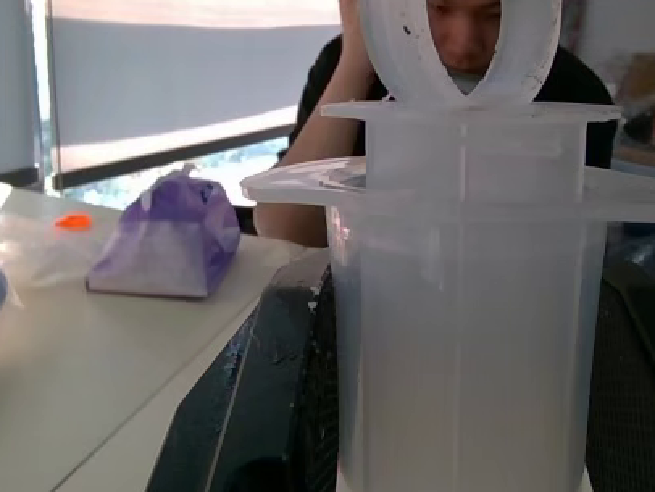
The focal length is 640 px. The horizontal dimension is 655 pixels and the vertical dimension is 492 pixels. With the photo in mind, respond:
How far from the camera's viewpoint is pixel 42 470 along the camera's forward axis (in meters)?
0.346

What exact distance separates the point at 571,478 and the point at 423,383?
0.027 meters

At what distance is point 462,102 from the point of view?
0.078m

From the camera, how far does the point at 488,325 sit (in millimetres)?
77

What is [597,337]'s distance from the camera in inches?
3.18

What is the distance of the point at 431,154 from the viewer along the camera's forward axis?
0.074 meters

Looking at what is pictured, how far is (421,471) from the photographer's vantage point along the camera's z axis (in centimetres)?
8.6

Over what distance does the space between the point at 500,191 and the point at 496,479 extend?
40mm

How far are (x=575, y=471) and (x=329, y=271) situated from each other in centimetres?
4.5

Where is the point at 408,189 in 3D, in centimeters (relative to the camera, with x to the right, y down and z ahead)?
(1.0, -0.7, 7.6)

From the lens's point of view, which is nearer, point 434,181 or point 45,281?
point 434,181

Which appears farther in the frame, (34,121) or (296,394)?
(34,121)

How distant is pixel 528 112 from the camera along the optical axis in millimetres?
74

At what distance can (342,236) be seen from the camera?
0.084 metres

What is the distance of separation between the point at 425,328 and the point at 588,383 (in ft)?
0.078

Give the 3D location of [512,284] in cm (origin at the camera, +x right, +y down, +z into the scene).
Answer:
(2.3, 0.5, 7.5)

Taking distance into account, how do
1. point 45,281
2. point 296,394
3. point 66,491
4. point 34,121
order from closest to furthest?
point 296,394
point 66,491
point 45,281
point 34,121

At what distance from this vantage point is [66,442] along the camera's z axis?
0.367 meters

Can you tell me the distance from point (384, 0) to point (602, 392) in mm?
56

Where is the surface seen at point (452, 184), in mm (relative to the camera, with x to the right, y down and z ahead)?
(15, -7, 74)

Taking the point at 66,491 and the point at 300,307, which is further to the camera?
the point at 66,491

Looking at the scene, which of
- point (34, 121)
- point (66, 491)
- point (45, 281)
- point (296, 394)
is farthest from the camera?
point (34, 121)
